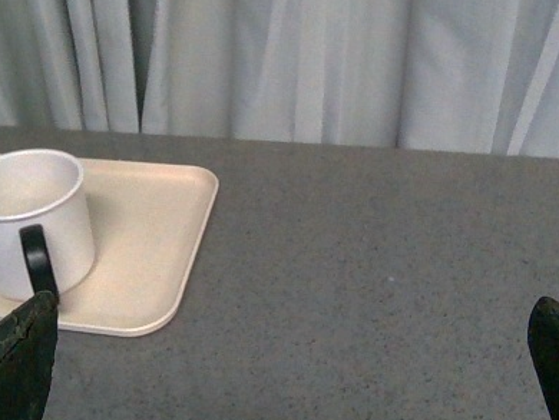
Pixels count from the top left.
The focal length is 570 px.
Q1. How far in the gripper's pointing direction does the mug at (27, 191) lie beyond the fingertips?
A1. 33 cm in the pointing direction.

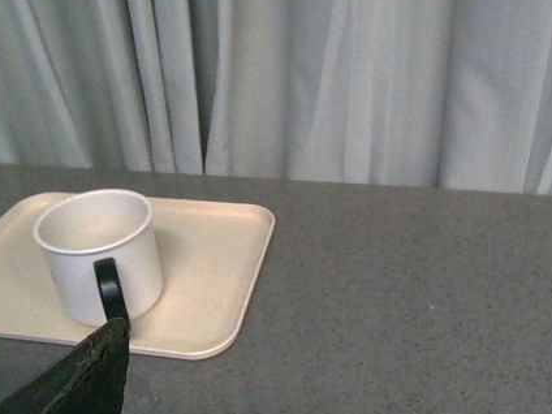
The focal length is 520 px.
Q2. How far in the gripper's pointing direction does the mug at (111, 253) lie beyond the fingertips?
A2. 26 cm in the pointing direction.

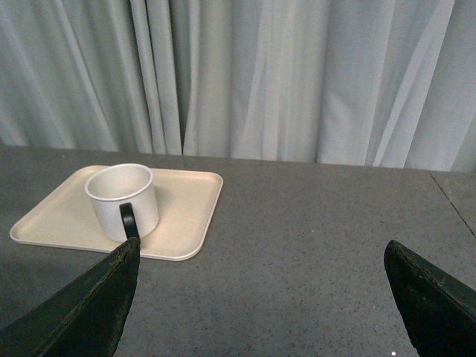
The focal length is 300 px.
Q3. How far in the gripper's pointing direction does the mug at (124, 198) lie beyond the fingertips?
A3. 25 cm in the pointing direction.

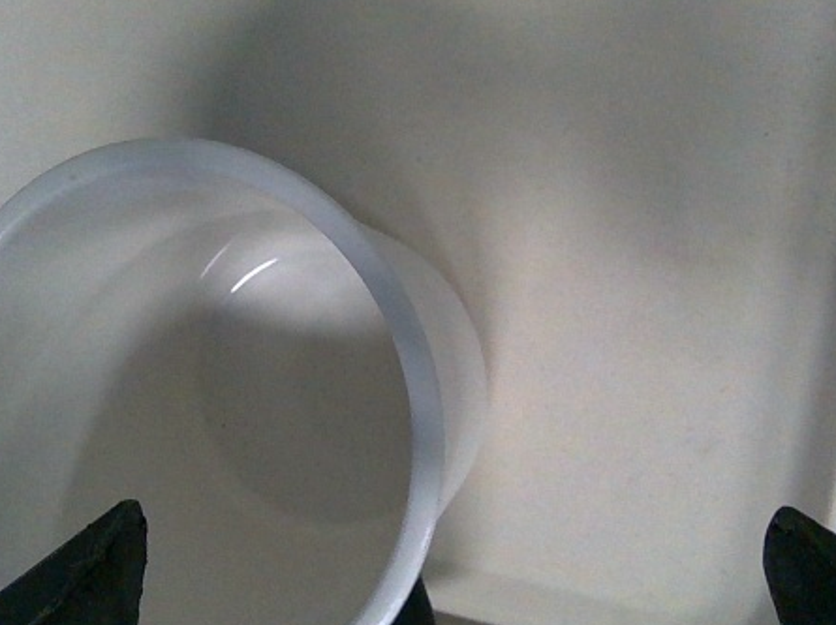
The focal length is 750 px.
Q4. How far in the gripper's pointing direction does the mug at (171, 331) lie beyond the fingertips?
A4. 10 cm in the pointing direction.

